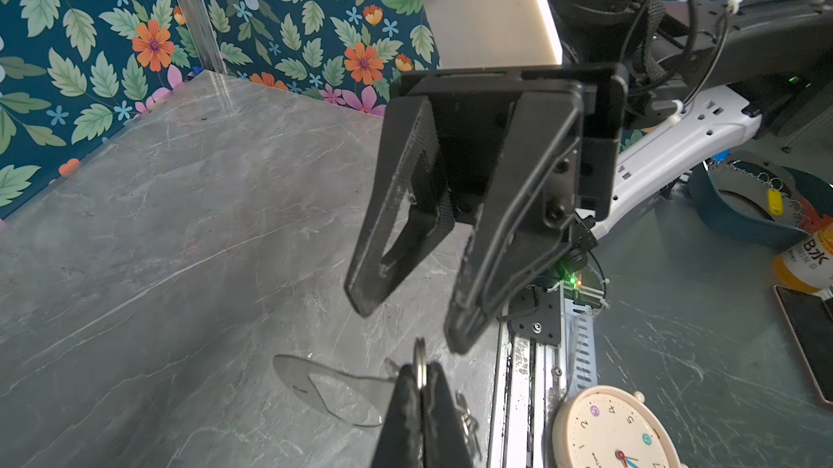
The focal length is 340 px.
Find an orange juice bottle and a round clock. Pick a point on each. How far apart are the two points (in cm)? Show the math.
Orange juice bottle: at (810, 265), depth ≈ 52.5 cm
Round clock: at (612, 443), depth ≈ 36.9 cm
Offset in the image plane ≈ 42.5 cm
Depth offset = 52.5 − 36.9 = 15.6 cm
Total distance = √(offset in the image plane² + depth offset²) = √(42.5² + 15.6²) = 45.3 cm
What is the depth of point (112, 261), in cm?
46.1
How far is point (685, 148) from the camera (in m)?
0.349
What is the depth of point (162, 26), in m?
0.665
